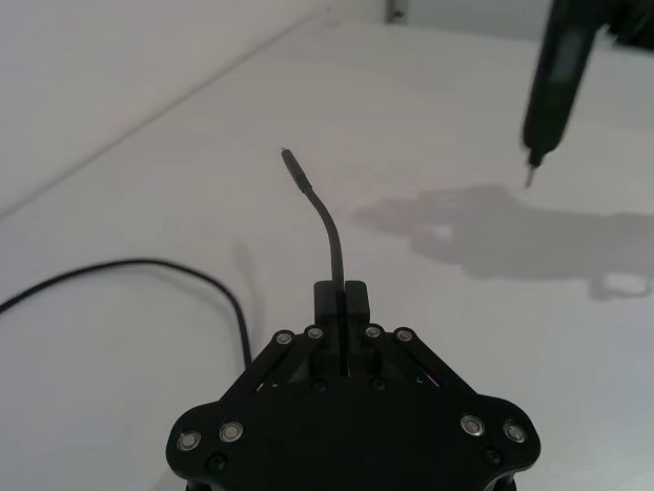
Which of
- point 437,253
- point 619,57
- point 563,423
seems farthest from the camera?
point 619,57

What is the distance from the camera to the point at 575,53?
209mm

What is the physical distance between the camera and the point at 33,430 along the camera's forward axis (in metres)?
0.23

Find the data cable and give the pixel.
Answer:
[335, 253]

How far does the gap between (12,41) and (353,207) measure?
0.31m

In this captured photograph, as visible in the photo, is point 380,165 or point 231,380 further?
point 380,165

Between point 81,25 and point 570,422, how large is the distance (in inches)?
19.20

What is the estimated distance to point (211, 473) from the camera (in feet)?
0.29

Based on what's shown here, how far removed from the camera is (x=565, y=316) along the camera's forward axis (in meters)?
0.25

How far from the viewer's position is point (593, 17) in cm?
19.5

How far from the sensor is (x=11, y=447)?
223 mm

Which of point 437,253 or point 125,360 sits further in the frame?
point 437,253

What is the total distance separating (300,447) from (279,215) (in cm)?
25.7

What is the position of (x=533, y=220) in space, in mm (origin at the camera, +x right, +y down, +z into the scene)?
(155, -19, 310)

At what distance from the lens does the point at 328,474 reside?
87 millimetres

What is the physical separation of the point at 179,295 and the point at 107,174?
19.1cm

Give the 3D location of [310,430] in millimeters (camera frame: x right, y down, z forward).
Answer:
(-4, 44, 98)

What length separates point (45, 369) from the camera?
255 millimetres
